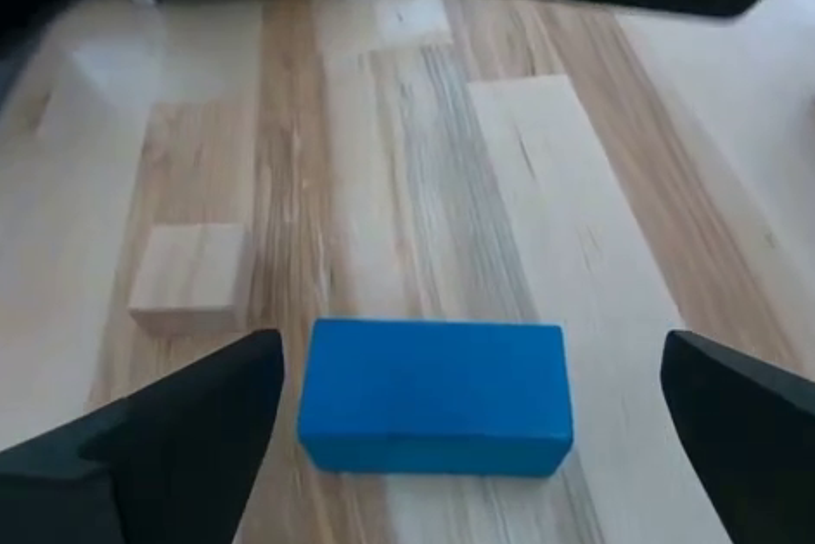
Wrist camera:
The three-part move needed to put the fingertips on the blue block at [436, 397] is 0.7 cm to the left, 1.6 cm down and 0.9 cm forward.
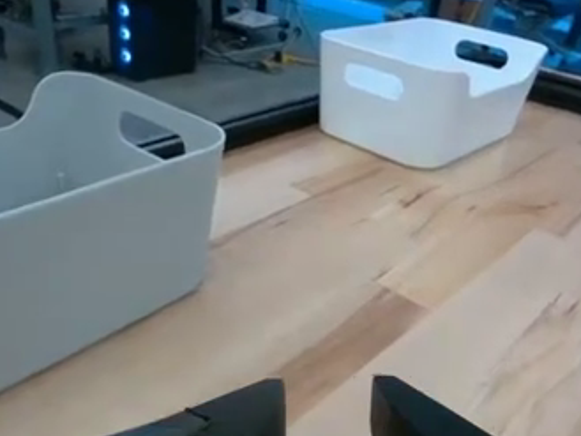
The three-part move needed to put the fingertips on the white bin at [428, 87] is 10.4 cm to the right, 6.2 cm up and 36.3 cm forward.
